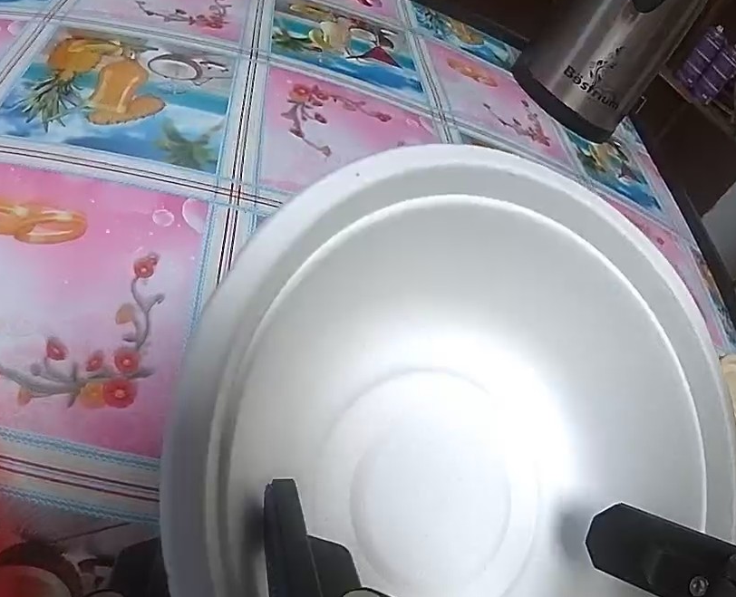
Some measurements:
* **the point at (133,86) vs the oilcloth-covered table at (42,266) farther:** point at (133,86)
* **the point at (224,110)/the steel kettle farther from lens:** steel kettle
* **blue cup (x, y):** not visible
